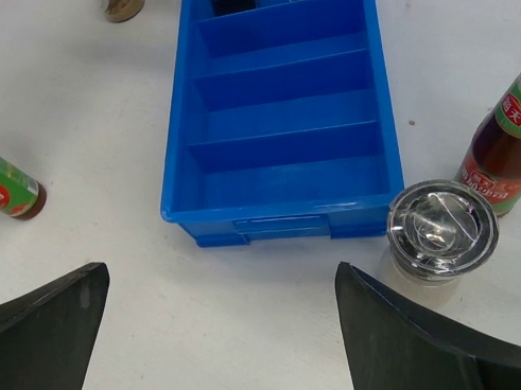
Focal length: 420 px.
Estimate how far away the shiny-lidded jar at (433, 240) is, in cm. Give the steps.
True span ≈ 6.0 cm
Opposite edges: (393, 201), (467, 273)
Apparent span = √((467 − 393)² + (273 − 201)²) = 103 px
Distance from the camera = focal length × true span ÷ apparent span = 420 × 6.0 ÷ 103 = 24.5 cm
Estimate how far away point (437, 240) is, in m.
0.246
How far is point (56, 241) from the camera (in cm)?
48.3
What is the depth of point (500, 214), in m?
0.355
